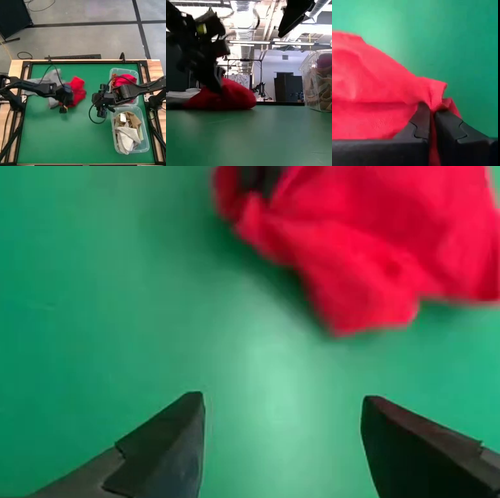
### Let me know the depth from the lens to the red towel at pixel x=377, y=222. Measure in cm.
About 27.2 cm

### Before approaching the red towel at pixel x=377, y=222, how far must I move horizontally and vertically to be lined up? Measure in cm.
Right by 7.4 cm and up by 3.2 cm

